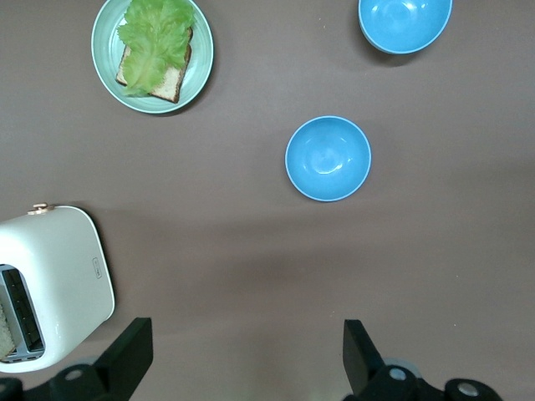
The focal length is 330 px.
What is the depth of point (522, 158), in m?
0.547
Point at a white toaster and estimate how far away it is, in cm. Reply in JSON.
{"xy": [56, 291], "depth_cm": 46.3}
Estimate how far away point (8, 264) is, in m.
0.438
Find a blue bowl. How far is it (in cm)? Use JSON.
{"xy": [328, 152], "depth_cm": 54.7}
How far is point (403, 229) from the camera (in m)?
0.576
